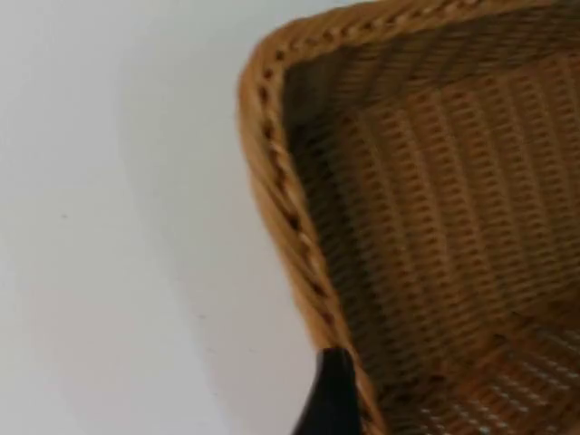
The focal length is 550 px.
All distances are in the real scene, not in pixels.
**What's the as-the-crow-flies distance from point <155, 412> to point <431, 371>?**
12.2 cm

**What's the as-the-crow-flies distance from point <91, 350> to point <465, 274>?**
16.6 cm

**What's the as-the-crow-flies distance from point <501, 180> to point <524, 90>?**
4.5 cm

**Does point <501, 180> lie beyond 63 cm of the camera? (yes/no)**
no

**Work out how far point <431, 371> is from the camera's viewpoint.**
25.4 cm

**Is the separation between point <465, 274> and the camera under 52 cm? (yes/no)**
yes

